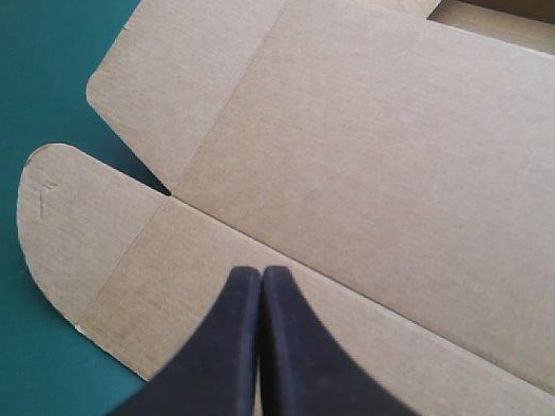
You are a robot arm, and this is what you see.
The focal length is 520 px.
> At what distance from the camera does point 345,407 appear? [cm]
7.0 cm from the camera.
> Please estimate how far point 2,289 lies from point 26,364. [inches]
Somewhere around 2.2 in.
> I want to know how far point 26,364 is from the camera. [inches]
Looks like 12.2 in.
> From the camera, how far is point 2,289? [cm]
It's about 33.7 cm away.
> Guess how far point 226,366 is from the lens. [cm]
I'd say 8.0 cm.
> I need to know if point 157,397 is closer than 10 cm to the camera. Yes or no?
Yes.
